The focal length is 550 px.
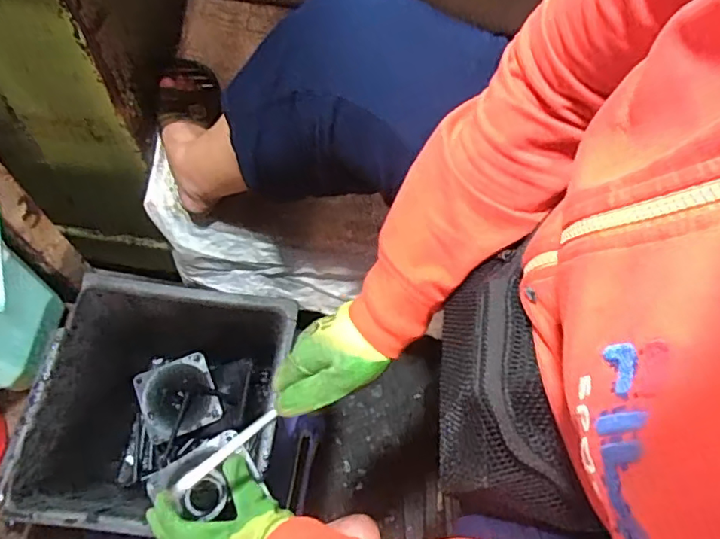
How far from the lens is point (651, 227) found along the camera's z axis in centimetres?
20.4

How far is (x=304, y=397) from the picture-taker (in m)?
0.435

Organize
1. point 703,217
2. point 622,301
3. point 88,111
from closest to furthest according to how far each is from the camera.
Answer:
point 703,217
point 622,301
point 88,111

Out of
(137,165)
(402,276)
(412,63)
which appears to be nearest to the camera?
(402,276)

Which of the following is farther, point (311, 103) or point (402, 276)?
point (311, 103)

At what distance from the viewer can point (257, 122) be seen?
0.525 m

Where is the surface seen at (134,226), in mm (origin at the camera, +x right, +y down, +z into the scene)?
(-401, -76, 985)

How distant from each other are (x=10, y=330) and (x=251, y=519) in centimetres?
30.7

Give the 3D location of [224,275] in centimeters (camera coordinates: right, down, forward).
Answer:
(-22.7, 1.1, 93.2)

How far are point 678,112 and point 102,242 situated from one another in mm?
1017

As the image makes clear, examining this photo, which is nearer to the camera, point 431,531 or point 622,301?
point 622,301

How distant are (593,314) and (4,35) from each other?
70.6 cm

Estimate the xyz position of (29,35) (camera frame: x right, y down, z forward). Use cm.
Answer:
(-37.3, -26.5, 62.6)

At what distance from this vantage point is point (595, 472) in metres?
0.205

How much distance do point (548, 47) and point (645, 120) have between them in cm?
12.8

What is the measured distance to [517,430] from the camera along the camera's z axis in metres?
0.309

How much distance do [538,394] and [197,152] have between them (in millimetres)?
540

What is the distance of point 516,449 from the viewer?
0.311 m

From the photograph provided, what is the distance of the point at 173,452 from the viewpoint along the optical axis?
70.0 centimetres

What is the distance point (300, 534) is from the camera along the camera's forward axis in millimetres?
415

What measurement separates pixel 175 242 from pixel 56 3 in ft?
1.229

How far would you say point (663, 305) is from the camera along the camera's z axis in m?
0.191

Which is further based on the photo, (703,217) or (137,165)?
(137,165)
